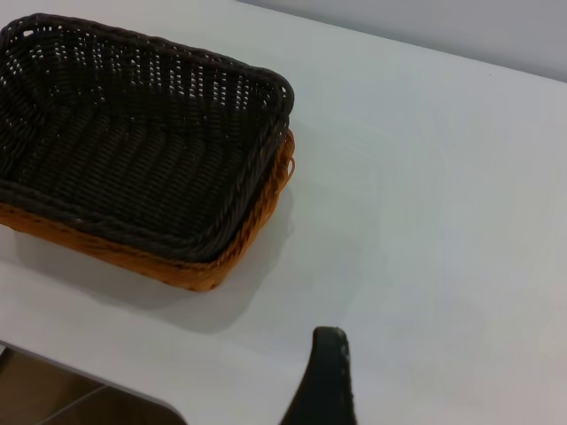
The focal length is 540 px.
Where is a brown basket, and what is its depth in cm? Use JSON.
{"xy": [146, 148], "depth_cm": 58.9}
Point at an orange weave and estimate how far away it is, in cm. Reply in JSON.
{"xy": [193, 276], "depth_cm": 44.2}
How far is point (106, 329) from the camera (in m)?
0.491
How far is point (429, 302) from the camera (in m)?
0.516
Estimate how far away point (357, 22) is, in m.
0.781
